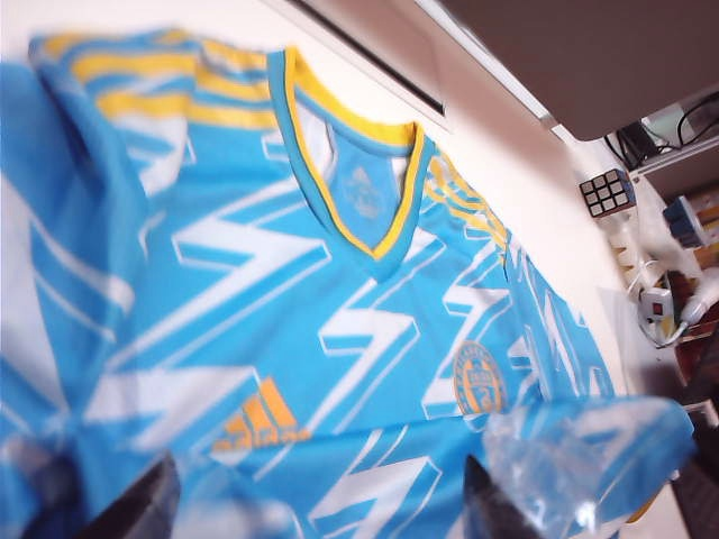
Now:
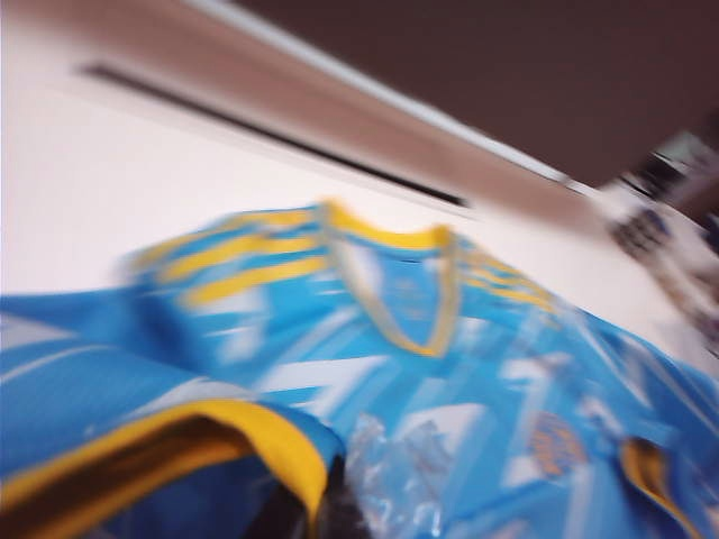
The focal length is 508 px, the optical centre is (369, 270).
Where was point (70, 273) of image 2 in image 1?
out of view
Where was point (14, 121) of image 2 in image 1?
out of view
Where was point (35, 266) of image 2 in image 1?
out of view
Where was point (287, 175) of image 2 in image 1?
[251, 12]
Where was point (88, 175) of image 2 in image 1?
out of view
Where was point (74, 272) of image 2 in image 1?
out of view
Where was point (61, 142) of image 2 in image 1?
out of view
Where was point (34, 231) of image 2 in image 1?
out of view
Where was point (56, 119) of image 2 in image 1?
out of view
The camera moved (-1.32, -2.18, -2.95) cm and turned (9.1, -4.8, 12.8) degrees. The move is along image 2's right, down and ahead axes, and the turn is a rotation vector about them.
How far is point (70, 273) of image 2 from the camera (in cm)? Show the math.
In image 1: out of view, so can't triangulate
Depth ≈ 23.9 cm
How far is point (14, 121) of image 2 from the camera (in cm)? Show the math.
In image 1: out of view, so can't triangulate
Depth ≈ 26.4 cm
